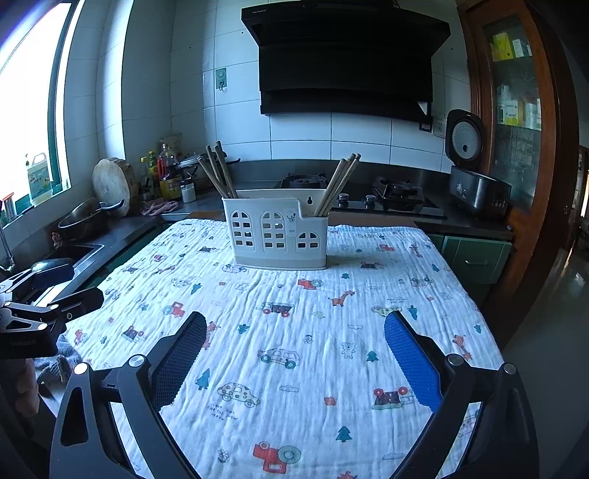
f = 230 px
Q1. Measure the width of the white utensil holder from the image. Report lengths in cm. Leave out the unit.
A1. 18.8

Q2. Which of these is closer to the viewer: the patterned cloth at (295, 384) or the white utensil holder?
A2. patterned cloth

